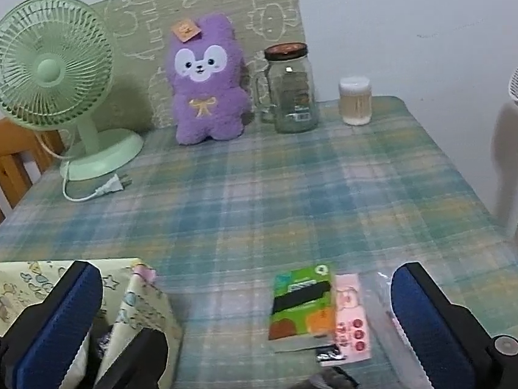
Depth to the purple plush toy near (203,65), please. 61.5 cm
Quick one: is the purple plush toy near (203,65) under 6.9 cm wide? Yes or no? No
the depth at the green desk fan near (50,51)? 48.5 cm
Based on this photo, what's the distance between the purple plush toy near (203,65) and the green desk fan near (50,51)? 25.3 cm
